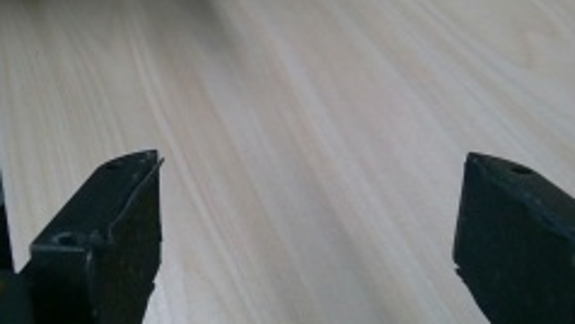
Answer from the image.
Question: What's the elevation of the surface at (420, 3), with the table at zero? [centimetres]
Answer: It's 0.0 centimetres up.

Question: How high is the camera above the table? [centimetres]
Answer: The camera is at 18.7 centimetres.

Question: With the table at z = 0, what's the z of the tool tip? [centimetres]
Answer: The tips are 9.0 centimetres up.

